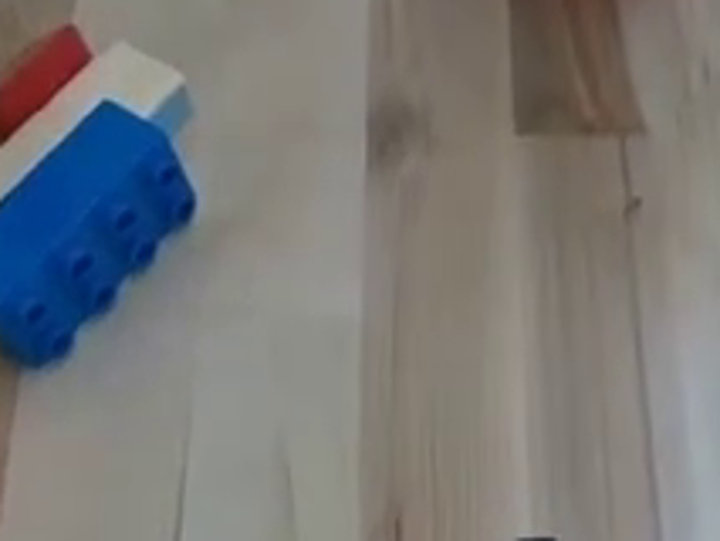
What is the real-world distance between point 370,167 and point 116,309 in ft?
0.264

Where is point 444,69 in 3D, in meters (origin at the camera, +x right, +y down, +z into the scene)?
(0.027, -0.062, 0.355)

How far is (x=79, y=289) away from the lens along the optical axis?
31.4cm

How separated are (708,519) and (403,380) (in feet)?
0.296

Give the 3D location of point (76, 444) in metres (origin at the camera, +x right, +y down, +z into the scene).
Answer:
(-0.070, 0.046, 0.309)

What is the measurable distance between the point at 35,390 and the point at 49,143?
0.068 metres

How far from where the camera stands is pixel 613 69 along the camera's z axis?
349 mm

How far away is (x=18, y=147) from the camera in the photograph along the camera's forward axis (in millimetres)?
337

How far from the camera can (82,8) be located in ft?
1.243

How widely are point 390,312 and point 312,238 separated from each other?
33 mm

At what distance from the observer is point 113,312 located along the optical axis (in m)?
0.326

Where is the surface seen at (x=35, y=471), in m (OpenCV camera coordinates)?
(-0.080, 0.052, 0.306)

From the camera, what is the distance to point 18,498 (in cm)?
30.3

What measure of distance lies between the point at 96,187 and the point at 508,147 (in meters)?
0.114

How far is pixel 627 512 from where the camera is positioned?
279 millimetres

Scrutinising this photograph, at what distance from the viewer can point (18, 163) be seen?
0.334 m

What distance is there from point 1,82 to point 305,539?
6.06 inches

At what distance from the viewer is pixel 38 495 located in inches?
11.93
